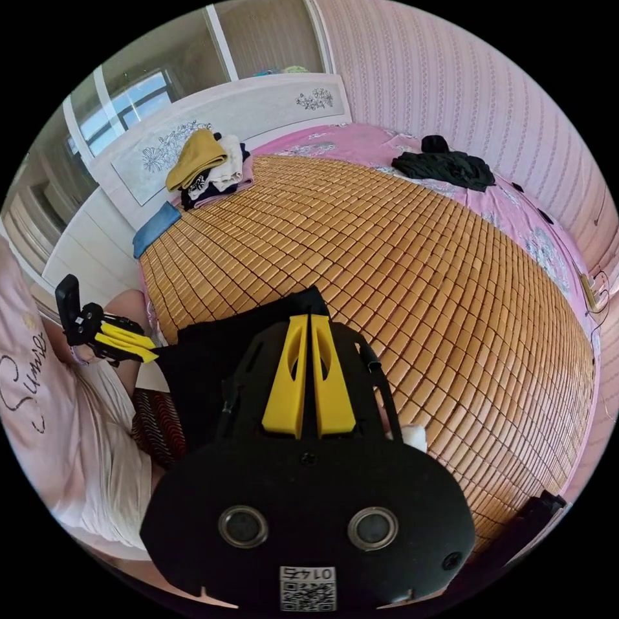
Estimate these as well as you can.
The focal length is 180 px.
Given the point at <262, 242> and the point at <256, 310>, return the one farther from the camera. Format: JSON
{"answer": "point at <262, 242>"}
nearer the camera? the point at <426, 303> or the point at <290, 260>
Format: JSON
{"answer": "point at <426, 303>"}
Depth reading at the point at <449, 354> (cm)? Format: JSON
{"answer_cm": 24.1}
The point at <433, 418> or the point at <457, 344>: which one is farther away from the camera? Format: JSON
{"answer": "point at <457, 344>"}
